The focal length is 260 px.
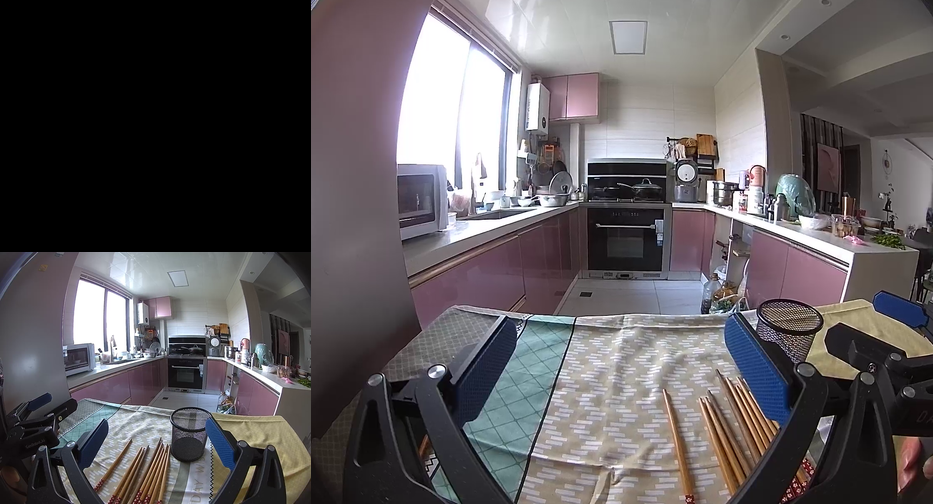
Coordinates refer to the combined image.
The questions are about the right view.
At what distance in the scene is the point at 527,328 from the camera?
1.321 ft

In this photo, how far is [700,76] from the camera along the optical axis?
236.9 cm

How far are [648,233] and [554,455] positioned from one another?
95.31 inches

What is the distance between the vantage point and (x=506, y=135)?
214.8cm

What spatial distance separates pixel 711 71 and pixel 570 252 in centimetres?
243.8

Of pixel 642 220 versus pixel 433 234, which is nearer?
pixel 433 234

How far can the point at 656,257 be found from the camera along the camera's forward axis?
2618mm

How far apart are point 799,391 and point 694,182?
2.935 metres

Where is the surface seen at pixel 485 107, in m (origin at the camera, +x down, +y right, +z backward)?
(-1.257, -1.194, -1.753)

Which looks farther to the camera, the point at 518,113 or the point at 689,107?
the point at 689,107

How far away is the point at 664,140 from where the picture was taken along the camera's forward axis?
111.31 inches

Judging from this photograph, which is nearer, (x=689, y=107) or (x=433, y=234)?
(x=433, y=234)

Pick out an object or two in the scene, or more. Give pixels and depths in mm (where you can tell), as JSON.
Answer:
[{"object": "chopsticks", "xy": [741, 425], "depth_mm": 206}, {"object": "mesh cup", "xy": [789, 333]}]

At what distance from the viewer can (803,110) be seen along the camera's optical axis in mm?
2533

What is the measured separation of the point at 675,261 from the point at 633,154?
135.0cm

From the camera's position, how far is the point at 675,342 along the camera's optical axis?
38.2 centimetres

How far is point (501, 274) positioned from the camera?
97.8cm

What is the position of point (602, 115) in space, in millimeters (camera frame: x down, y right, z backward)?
(-1637, -233, -2779)
